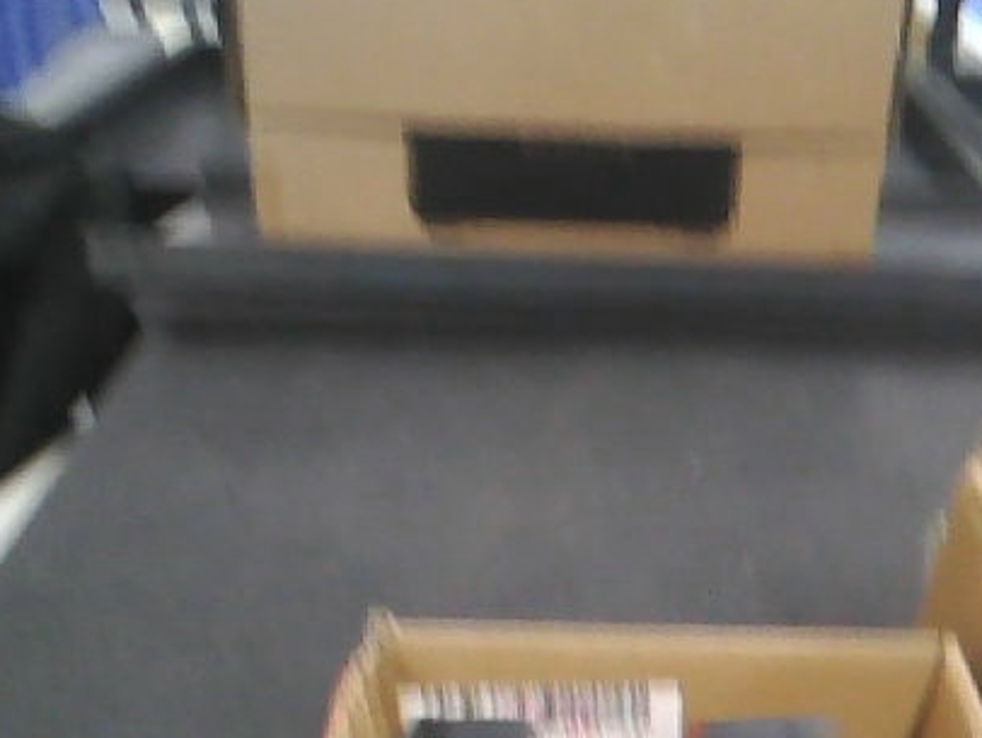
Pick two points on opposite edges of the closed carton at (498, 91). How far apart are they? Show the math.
Real size ≈ 47.3 cm
Edge pixels: (242, 82), (890, 106)
Size in pixels = √((890 - 242)² + (106 - 82)²) = 648 px
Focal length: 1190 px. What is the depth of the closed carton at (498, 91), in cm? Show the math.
Distance = focal length · real size / size in pixels = 1190 · 47.3 / 648 = 86.9 cm
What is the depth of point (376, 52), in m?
0.85
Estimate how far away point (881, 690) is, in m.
0.44
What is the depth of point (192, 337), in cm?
91.2
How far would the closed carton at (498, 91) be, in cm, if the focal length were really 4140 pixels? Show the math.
Distance = focal length · real size / size in pixels = 4140 · 47.3 / 648 = 302.2 cm
